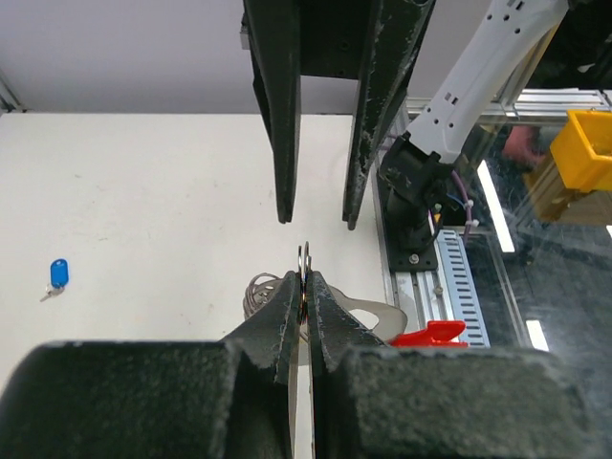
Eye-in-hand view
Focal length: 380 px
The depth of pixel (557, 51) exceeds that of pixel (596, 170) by 124.2 cm.
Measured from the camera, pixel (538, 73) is 196.4 cm away.
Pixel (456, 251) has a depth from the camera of 55.5 cm.
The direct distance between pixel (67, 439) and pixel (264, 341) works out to 5.1 cm.
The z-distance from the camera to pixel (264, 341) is 7.9 cm.
